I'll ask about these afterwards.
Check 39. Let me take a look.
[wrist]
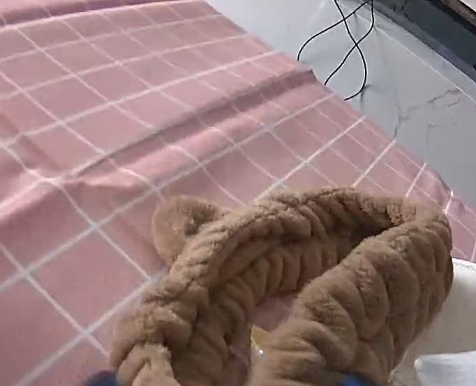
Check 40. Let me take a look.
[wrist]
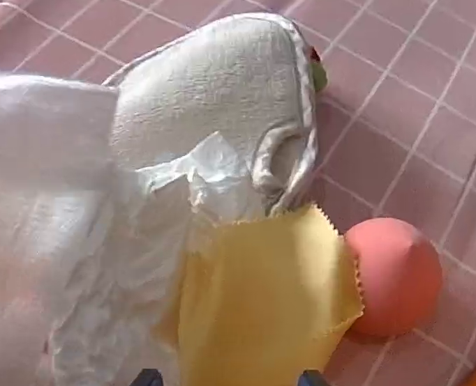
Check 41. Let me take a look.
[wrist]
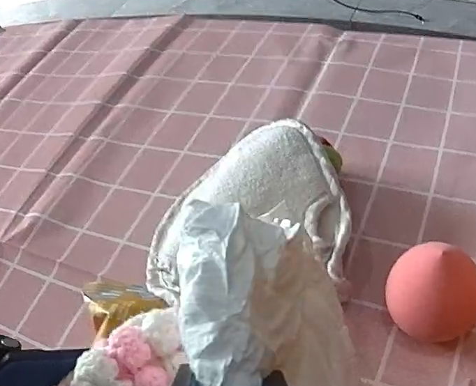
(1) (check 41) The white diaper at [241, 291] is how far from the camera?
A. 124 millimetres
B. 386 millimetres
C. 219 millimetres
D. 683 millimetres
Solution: A.
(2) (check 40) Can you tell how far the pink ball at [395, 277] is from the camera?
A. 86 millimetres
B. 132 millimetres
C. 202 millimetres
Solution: C.
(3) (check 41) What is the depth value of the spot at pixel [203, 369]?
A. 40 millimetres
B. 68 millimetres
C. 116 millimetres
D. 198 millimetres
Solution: C.
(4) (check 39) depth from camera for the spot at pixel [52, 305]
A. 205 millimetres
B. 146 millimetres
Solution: A.
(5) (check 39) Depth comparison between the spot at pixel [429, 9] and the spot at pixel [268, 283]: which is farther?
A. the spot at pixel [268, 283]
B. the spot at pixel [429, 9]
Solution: B.
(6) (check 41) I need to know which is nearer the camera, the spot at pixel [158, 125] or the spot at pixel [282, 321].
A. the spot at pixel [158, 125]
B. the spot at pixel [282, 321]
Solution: B.
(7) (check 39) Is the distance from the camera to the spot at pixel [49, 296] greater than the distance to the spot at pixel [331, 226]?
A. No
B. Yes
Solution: A.
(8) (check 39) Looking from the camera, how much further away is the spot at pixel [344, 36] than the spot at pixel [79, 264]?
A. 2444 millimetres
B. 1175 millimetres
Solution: B.
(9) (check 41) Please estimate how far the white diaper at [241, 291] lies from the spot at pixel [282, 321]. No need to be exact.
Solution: 14 millimetres
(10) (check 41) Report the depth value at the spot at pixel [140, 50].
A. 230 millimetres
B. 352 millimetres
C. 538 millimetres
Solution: C.
